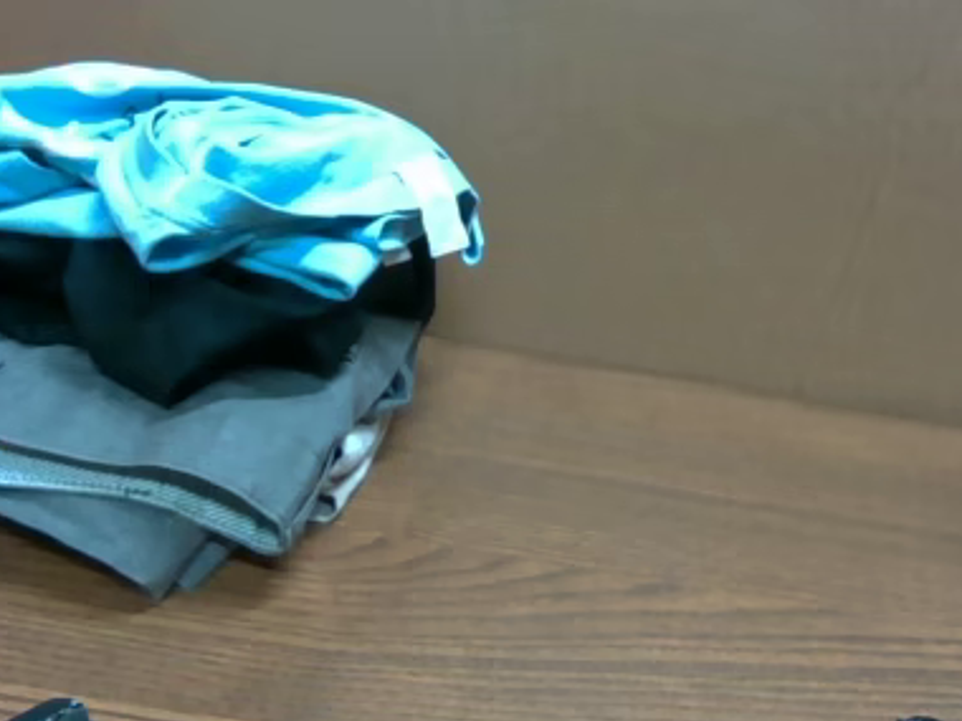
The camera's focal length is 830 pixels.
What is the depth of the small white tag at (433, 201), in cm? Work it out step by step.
True span ≈ 4.6 cm
Edges: (415, 157), (454, 251)
Apparent span = √((454 − 415)² + (251 − 157)²) = 102 px
Distance = focal length × true span / apparent span = 830 × 4.6 / 102 = 37.4 cm
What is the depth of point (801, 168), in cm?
55.2
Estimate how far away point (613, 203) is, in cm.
56.7
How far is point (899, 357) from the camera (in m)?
0.62
